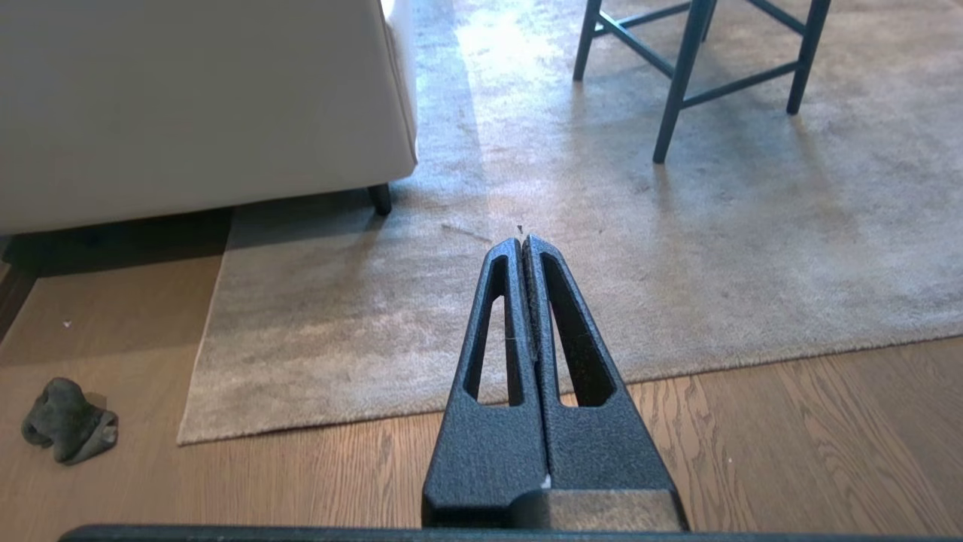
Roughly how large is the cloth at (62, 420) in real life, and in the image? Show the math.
True span ≈ 13.4 cm
Edge pixels: (35, 401), (107, 450)
Apparent span = √((107 - 35)² + (450 - 401)²) = 87 px
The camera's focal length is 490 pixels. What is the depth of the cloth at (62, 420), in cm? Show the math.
Depth = focal length · true span / apparent span = 490 · 13.4 / 87 = 75.5 cm
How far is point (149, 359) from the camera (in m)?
0.88
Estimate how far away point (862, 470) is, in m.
0.69
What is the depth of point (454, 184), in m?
1.08
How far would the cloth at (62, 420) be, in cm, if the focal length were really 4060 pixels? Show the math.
Depth = focal length · true span / apparent span = 4060 · 13.4 / 87 = 625.3 cm
